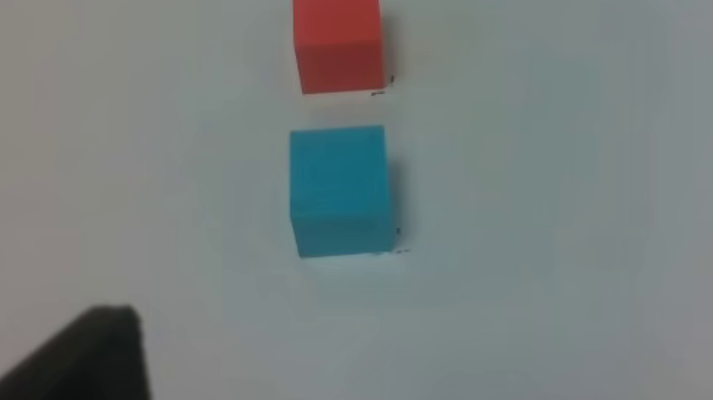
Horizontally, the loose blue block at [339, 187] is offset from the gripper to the left.
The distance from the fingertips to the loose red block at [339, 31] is 29.3 cm.
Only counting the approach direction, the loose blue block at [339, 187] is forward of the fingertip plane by 22.1 cm.
